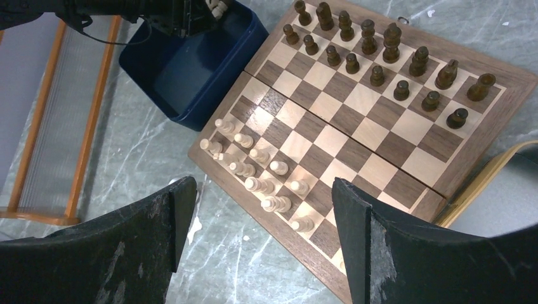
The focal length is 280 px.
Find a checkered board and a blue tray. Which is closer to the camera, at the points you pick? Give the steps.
Checkered board: pixel (406, 133), depth ≈ 28.8 cm
Blue tray: pixel (185, 69), depth ≈ 45.5 cm
Depths: 28.8 < 45.5
Closer: checkered board
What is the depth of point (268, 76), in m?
0.365
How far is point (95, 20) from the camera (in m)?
0.576
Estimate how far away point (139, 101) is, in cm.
48.3
